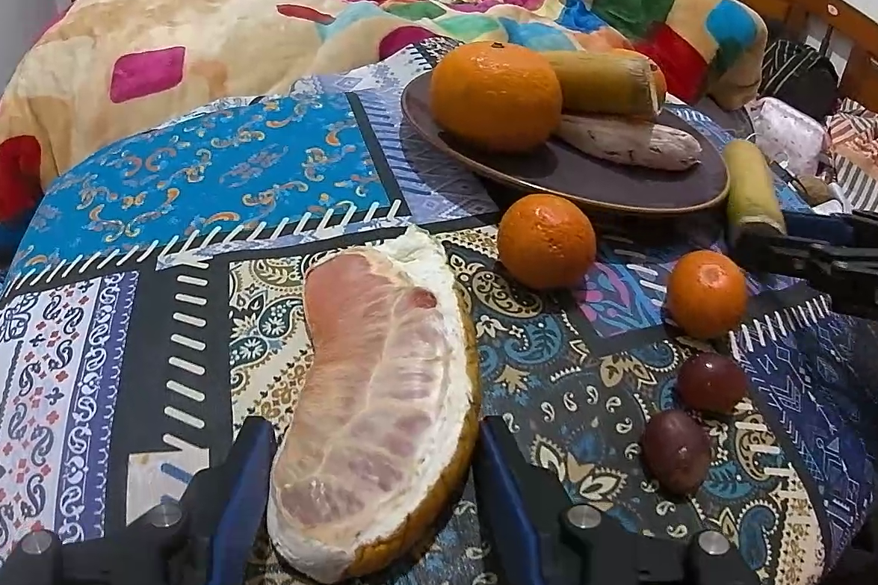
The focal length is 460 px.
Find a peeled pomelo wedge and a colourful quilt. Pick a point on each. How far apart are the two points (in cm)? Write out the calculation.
Peeled pomelo wedge: pixel (382, 382), depth ≈ 11.4 cm
Colourful quilt: pixel (226, 31), depth ≈ 45.9 cm
Gap across the image ≈ 40.0 cm
Depth gap = 45.9 - 11.4 = 34.5 cm
Total distance = √(gap across the image² + depth gap²) = √(40.0² + 34.5²) = 52.8 cm
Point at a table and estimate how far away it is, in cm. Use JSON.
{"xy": [151, 181], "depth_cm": 22.3}
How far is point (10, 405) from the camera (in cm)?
12.7
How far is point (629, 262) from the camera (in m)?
0.174
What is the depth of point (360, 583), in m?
0.097
